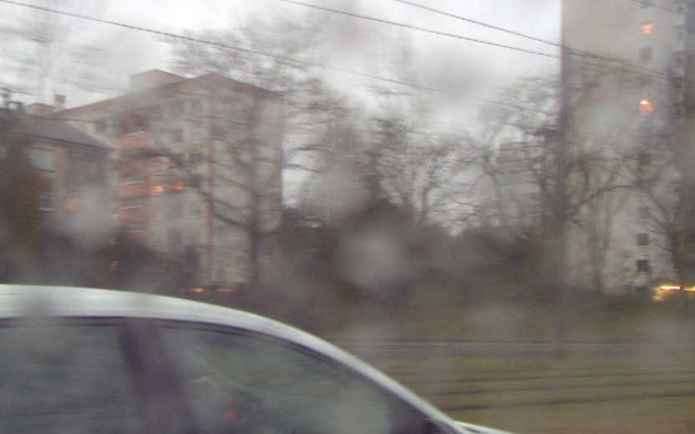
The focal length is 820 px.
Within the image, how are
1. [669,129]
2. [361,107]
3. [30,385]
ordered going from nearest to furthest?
[30,385] < [361,107] < [669,129]

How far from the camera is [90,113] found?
51.1 ft

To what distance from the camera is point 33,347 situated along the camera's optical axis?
202cm

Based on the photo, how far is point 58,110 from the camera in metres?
15.0

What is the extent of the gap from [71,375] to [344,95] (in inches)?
202

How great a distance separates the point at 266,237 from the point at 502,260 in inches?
501

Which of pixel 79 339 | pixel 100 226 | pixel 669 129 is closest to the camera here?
pixel 79 339

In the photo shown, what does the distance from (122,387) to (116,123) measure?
14.6 meters

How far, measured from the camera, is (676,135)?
27599 mm

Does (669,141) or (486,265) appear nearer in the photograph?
(669,141)

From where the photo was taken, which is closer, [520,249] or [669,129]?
[669,129]

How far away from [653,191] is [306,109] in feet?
143

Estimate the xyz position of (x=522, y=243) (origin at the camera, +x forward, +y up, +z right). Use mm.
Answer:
(43234, -1362, 8429)

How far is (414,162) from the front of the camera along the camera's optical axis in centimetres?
2104

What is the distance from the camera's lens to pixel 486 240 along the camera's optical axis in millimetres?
42987

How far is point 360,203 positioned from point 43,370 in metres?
37.7

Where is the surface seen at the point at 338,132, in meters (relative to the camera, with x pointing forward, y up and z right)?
(7.06, 0.68, -0.10)

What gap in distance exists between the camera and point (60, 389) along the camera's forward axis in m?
2.09

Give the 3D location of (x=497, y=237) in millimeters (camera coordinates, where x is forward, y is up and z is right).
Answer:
(42617, -1065, 7170)

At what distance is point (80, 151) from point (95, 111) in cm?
4964

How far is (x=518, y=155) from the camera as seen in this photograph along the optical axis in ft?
178

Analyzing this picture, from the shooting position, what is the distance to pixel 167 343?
2.19m
